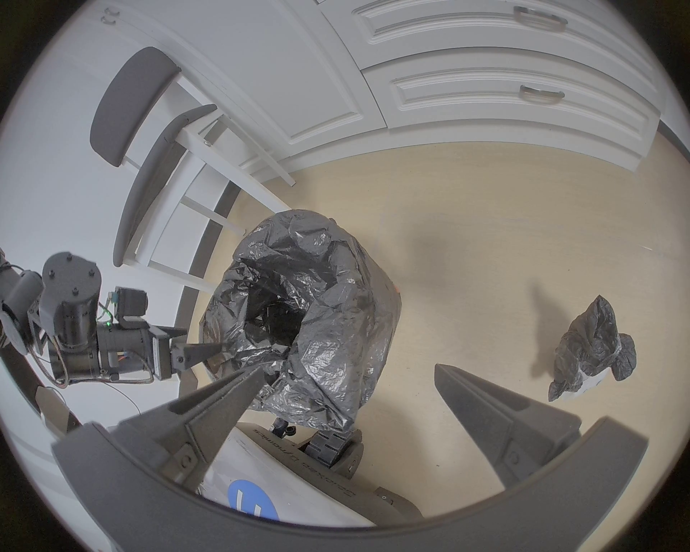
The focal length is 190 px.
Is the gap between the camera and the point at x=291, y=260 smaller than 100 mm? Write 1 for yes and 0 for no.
0
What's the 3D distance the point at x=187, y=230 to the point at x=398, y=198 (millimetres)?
~1068 mm
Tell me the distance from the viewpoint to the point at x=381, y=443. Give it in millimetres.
~292 mm
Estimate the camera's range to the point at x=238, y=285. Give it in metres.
~0.23 m
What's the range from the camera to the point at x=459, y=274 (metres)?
~0.33 m
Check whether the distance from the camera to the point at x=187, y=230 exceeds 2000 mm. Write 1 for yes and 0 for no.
0
